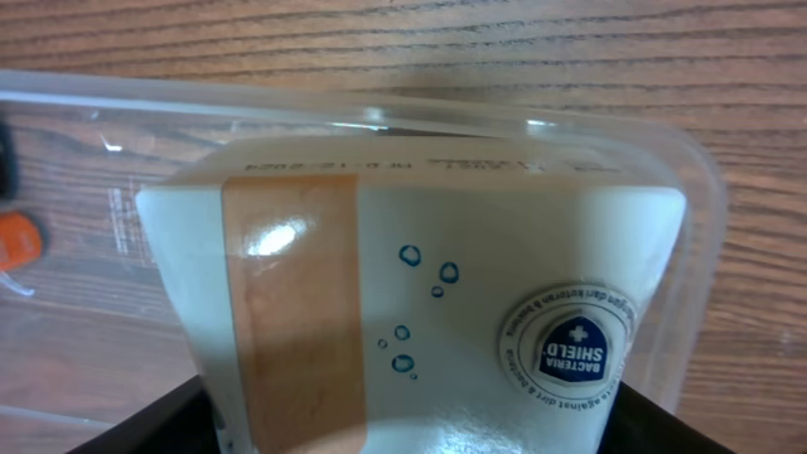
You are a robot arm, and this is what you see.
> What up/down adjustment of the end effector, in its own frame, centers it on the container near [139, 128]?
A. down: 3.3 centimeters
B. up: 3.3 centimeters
B. up: 3.3 centimeters
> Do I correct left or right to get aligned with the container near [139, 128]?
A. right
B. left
B. left
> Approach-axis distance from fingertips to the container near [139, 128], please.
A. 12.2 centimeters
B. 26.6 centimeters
A. 12.2 centimeters
